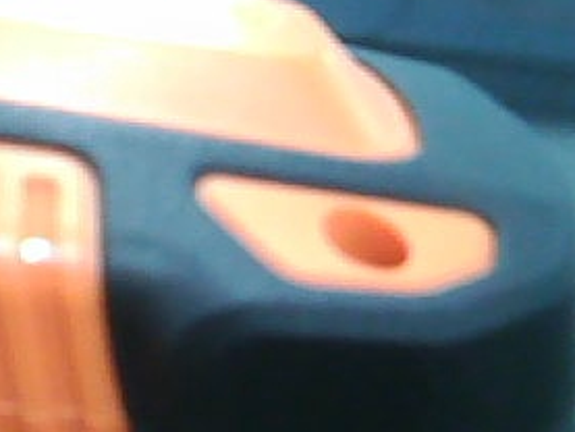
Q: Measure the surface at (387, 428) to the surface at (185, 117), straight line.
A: 0.024 metres
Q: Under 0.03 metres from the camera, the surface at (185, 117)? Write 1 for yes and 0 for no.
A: 0
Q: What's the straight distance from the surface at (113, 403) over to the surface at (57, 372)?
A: 0.004 metres
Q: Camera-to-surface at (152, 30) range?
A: 0.084 metres
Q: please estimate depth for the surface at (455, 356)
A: 0.061 metres
